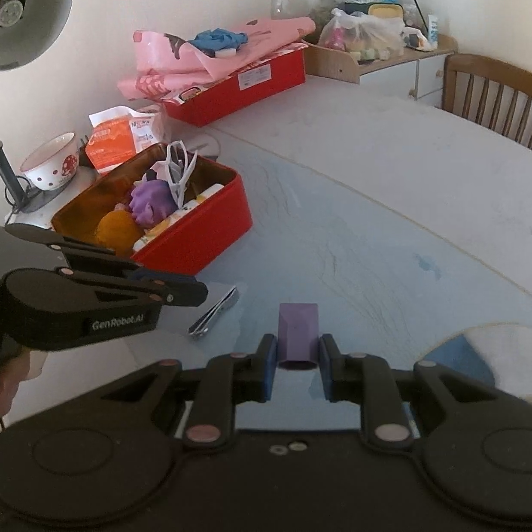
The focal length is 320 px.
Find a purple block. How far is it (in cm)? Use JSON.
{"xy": [299, 331], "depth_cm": 14.7}
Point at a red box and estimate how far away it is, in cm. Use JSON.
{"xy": [199, 106], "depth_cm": 50.7}
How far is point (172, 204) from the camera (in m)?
0.297
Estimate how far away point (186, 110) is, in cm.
52.9
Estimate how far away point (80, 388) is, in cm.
23.1
